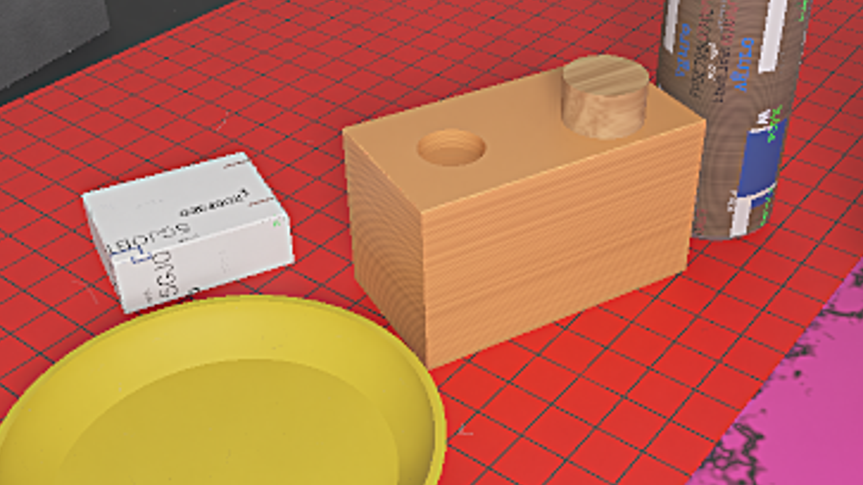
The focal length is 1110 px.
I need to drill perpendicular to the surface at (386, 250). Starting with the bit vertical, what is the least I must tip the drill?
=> 90°
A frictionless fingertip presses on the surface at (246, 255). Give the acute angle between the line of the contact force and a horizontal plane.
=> 0°
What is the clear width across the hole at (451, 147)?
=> 2cm
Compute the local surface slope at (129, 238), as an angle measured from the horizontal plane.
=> 0°
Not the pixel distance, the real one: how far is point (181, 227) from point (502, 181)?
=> 13cm
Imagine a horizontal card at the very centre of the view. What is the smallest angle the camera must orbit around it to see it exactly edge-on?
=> 37°
